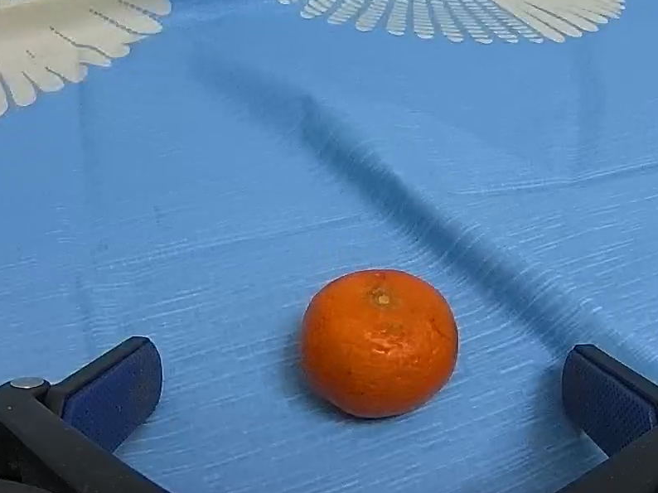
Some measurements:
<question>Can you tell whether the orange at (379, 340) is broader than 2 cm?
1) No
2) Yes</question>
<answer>2</answer>
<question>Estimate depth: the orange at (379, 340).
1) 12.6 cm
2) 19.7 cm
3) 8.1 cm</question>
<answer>1</answer>
